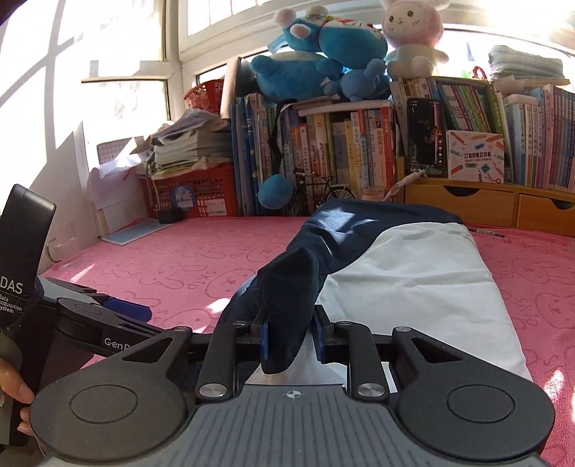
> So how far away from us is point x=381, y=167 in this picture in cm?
around 52.0 centimetres
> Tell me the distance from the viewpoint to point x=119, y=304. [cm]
around 22.1 centimetres
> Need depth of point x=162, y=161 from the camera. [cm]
around 63.9 centimetres
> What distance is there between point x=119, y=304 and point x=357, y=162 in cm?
around 50.6 centimetres
